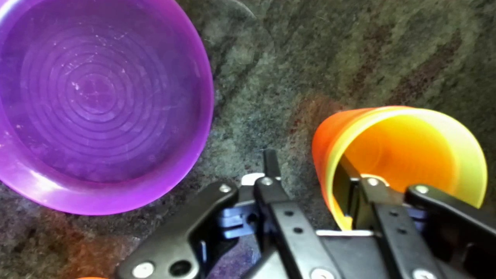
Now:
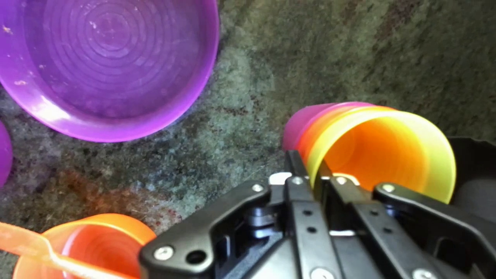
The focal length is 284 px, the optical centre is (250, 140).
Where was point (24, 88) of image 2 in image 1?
[1, 151]
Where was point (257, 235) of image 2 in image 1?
moved
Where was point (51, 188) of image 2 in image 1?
[30, 248]
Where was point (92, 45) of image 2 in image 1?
[74, 107]
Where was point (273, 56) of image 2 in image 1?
[271, 126]
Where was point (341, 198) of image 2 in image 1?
on the gripper
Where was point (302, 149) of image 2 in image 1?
moved
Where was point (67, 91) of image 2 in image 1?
[47, 153]
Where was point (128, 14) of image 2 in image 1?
[114, 76]
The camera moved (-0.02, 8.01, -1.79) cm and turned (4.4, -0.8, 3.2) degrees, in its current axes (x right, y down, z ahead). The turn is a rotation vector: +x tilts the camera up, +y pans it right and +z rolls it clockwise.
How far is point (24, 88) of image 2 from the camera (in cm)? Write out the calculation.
Match in image 1: (1, 151)
Lens distortion: small
Without the rotation = (1, 151) rotated by (-4.4, 0.8, -3.2) degrees = (8, 186)
Shift in y = 186 − 88 = 98 px
Pixels from centre = 186 − 140 = 46 px
Depth = (focal length × move down − pixels from centre × move ahead) ÷ shift = (284 × 8.01 − 46 × (-1.79)) ÷ 98 = (2274.84 − (-82.34)) ÷ 98 = 2357.18 ÷ 98 = 24.1 cm
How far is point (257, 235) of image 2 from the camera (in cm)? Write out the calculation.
Match in image 1: it moved, so can't triangulate
Estimated depth ≈ 12.2 cm
